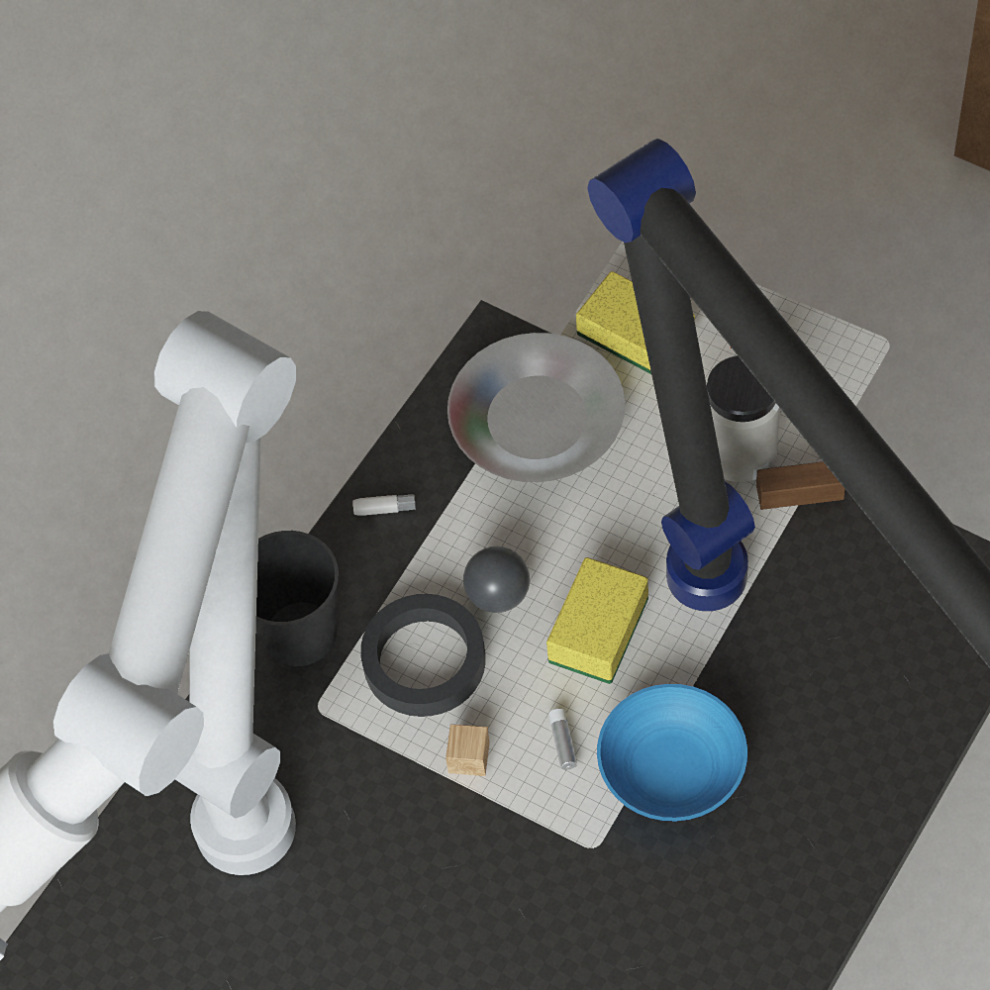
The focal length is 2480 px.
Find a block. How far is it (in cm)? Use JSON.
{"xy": [797, 485], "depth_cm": 212.8}
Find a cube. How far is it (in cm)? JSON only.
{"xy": [467, 749], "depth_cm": 201.8}
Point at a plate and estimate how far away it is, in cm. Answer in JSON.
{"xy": [536, 407], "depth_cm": 221.5}
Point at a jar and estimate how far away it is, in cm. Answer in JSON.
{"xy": [742, 420], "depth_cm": 207.9}
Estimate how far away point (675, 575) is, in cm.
208.5
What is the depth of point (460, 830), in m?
2.016
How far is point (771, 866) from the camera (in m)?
1.984
